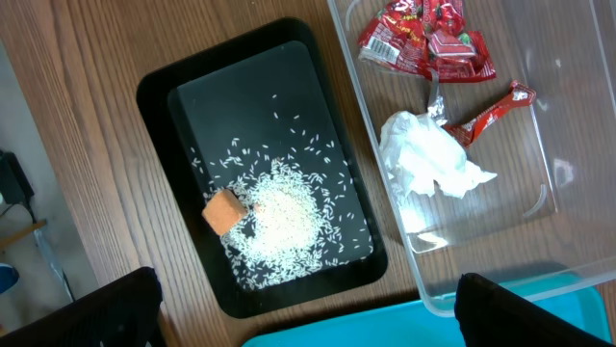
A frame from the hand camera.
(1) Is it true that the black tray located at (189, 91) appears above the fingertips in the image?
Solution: yes
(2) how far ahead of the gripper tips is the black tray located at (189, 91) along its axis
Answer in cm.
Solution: 27.2 centimetres
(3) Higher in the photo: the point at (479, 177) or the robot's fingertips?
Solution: the point at (479, 177)
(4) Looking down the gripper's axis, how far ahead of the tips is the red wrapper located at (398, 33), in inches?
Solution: 10.1 inches
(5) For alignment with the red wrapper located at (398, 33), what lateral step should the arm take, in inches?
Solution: right 3.4 inches
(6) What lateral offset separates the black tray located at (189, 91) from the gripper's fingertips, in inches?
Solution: left 5.1 inches
